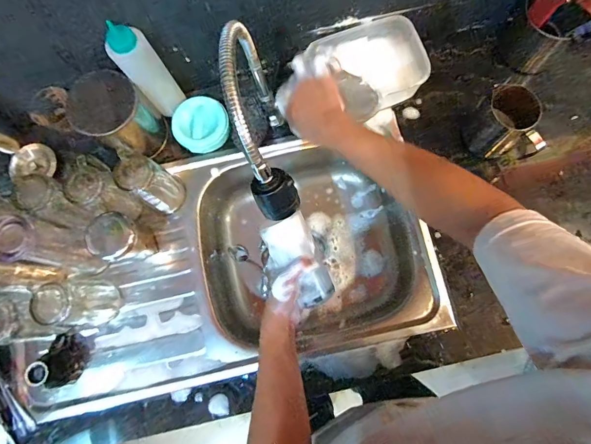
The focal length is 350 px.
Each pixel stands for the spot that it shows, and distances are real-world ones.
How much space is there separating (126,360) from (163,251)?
190mm

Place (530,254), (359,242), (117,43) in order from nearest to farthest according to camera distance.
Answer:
(530,254) < (117,43) < (359,242)

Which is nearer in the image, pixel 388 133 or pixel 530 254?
pixel 530 254

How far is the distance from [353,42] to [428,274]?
446 millimetres

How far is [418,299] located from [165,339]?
43.7 cm

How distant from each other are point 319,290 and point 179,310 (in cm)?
26.8

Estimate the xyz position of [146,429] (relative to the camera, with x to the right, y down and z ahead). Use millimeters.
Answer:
(-245, 345, 608)

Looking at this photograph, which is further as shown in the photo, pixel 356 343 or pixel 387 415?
pixel 356 343

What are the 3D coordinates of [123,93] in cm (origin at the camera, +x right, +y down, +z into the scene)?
(-28.1, -21.1, 60.4)

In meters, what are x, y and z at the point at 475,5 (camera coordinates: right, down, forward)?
(0.337, -0.404, 0.640)

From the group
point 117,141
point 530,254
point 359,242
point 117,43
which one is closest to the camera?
point 530,254

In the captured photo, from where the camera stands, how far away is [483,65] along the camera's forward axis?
695mm

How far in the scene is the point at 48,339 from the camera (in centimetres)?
61.4

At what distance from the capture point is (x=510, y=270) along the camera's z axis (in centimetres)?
30.3

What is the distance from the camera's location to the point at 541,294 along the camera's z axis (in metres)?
0.28

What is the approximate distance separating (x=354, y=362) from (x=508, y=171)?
43.9cm

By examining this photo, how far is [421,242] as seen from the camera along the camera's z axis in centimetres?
61.2

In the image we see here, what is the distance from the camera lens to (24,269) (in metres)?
0.59

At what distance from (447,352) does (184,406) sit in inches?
17.36

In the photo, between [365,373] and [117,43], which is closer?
[117,43]

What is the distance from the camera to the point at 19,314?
1.819 ft

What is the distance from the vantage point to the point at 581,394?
0.23 metres

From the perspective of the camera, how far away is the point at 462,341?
0.57 metres
